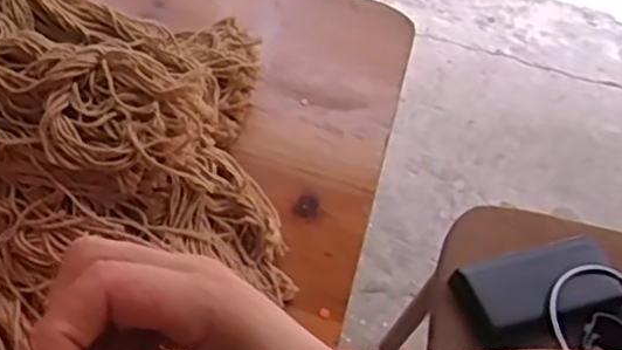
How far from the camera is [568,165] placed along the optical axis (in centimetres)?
139.6

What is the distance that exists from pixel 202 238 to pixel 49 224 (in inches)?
3.20

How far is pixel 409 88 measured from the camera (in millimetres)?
1411

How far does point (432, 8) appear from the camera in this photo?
155.4cm

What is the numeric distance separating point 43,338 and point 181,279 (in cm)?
4.9

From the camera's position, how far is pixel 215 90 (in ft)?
1.393

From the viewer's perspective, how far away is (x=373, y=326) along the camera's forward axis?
115.8cm

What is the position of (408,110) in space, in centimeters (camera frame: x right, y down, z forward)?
(17.5, -12.4, 140.8)

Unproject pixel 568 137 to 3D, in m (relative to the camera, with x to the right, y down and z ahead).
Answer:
(0.449, -0.072, 1.411)

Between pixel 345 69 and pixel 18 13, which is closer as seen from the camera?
pixel 18 13

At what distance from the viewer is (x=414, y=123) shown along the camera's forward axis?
4.617ft

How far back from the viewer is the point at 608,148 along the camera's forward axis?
1423mm

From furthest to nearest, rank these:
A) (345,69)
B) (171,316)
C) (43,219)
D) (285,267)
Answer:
(345,69) > (285,267) > (43,219) > (171,316)

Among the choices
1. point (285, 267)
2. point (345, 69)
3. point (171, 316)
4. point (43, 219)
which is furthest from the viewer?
point (345, 69)

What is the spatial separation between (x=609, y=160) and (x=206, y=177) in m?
1.184

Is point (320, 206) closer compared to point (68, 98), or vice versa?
point (68, 98)

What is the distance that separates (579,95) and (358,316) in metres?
0.666

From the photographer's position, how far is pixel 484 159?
137.0 centimetres

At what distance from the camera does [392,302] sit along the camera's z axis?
118.6 centimetres

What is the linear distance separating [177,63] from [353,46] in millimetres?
142

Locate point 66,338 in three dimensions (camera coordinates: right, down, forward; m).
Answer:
(-0.078, 0.053, 0.216)

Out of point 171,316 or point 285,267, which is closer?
point 171,316

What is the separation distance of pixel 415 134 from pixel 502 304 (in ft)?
2.167
